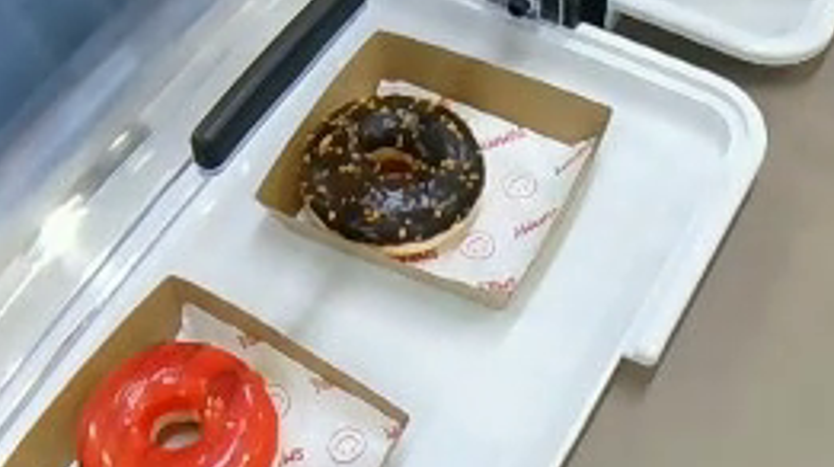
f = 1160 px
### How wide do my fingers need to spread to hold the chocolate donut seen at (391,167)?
9.0 cm

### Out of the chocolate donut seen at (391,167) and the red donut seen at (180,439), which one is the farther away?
the chocolate donut

